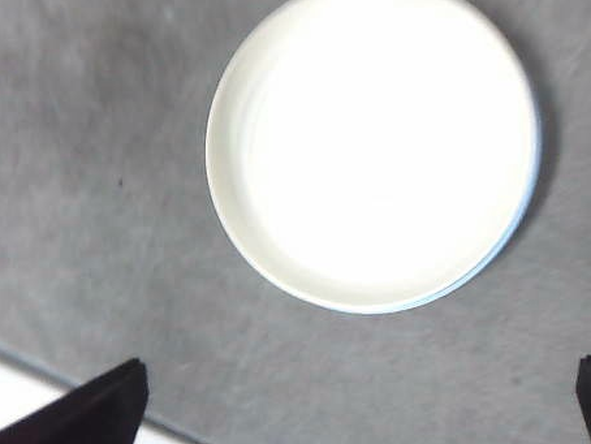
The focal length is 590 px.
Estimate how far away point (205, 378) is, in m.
0.402
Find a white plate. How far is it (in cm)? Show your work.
Pixel: (372, 126)
Endpoints: (207, 143), (538, 143)
Span in the image = 538 - 207 = 331 px
True span ≈ 21.4 cm
Depth = focal length × true span / span in the image = 590 × 21.4 / 331 = 38.1 cm
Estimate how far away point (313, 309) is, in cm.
38.5
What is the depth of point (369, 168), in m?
0.378
